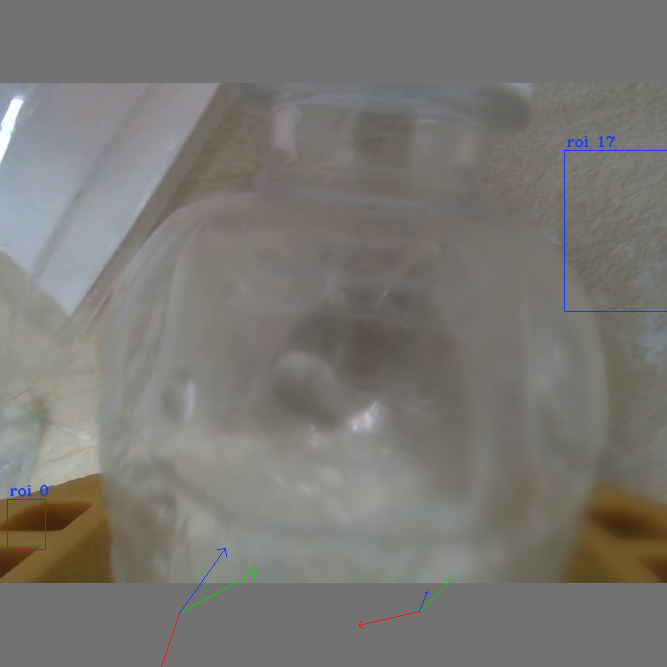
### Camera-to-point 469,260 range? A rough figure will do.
0.08 m.

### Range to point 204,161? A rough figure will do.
0.09 m.

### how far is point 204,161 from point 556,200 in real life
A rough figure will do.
0.07 m.

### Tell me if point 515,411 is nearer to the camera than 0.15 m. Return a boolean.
True

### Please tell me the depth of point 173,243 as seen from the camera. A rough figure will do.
0.09 m.

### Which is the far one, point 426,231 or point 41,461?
Point 41,461.

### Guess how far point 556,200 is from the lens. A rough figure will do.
0.07 m.

